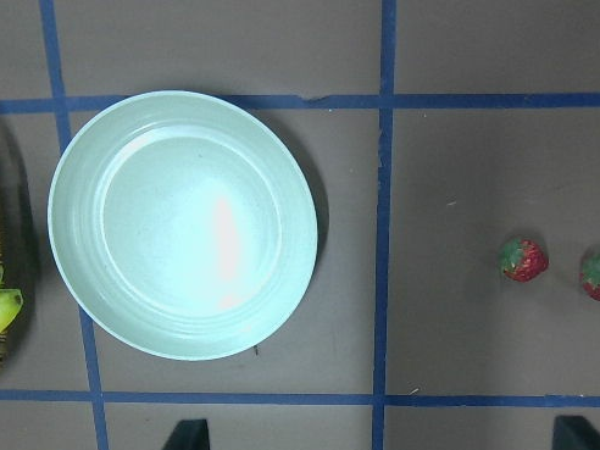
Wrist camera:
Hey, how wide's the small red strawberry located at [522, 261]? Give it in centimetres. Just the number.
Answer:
3.1
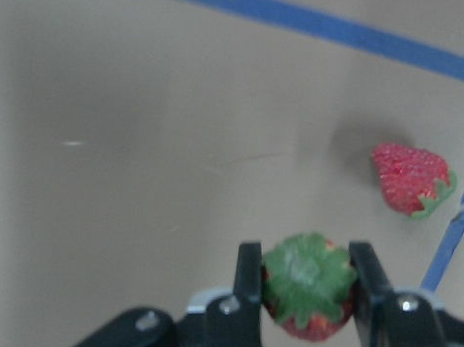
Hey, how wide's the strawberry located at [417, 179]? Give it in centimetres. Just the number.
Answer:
3.4
